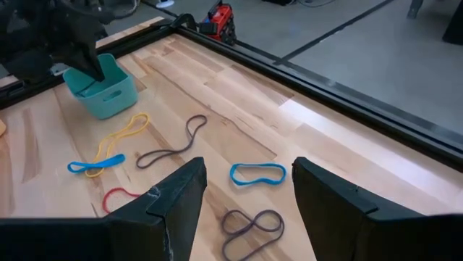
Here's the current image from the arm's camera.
end effector advance needed to reach the teal basket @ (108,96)	31.2 cm
the teal basket lateral side vs the fingertips	Left
